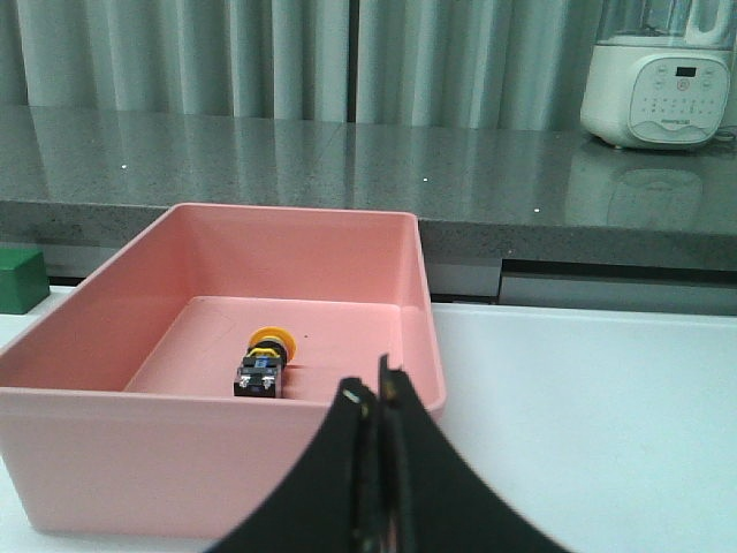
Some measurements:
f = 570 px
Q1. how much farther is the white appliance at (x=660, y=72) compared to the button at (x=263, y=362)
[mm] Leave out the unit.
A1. 443

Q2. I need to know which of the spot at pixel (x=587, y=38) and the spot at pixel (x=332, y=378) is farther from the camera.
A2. spot at pixel (x=587, y=38)

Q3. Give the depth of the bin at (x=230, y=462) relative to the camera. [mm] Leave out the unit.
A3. 295

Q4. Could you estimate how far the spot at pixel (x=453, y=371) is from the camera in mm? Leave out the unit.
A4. 489

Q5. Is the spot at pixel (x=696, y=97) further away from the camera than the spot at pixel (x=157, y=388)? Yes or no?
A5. yes

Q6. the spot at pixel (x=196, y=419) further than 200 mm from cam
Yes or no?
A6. yes

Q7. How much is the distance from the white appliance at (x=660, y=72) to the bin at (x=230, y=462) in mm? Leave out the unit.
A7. 860

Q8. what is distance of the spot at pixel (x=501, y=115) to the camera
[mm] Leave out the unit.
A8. 1158

